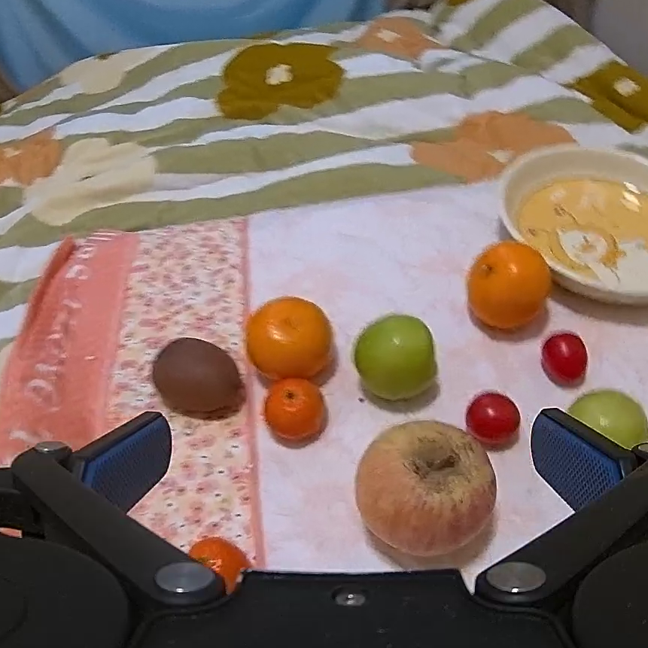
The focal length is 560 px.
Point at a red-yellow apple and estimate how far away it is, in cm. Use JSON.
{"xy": [425, 485], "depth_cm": 25.1}
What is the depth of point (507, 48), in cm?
114.6
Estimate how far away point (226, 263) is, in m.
0.467
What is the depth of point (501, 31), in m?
1.157
